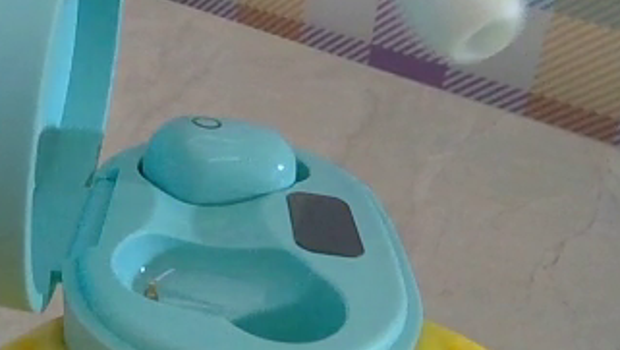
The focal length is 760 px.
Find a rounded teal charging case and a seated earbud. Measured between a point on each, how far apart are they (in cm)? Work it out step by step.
Rounded teal charging case: at (242, 300), depth ≈ 8.3 cm
Seated earbud: at (207, 163), depth ≈ 9.7 cm
Difference across the image ≈ 1.4 cm
Depth difference = 9.7 − 8.3 = 1.4 cm
Distance = √(difference across the image² + depth difference²) = √(1.4² + 1.4²) = 2.0 cm
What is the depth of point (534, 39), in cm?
74.5
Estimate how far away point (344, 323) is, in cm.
7.3
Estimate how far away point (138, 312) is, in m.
0.071
